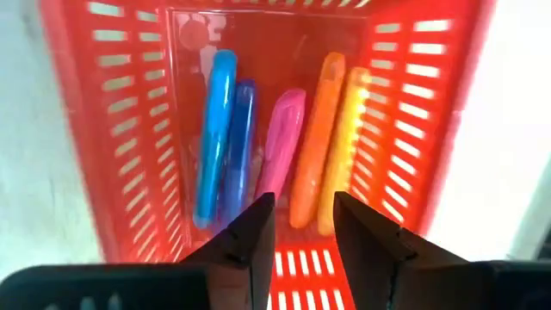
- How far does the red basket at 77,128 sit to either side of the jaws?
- Left 0.067 m
